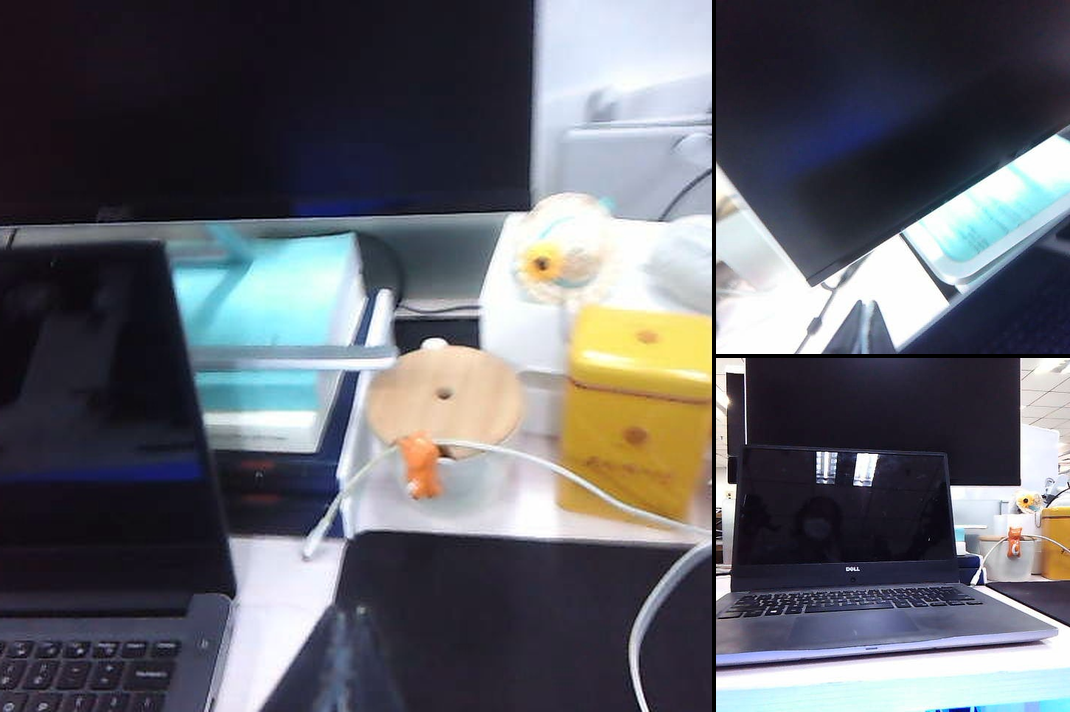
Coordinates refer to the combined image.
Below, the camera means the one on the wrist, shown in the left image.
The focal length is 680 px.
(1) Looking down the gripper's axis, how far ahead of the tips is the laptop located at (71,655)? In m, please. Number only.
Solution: 0.172
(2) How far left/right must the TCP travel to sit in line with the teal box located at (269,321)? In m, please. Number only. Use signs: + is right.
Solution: -0.104
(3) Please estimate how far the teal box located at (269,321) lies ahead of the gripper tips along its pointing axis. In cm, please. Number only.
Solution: 35.8
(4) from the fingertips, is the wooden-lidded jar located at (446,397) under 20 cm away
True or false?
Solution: false
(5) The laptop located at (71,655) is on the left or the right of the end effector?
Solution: left
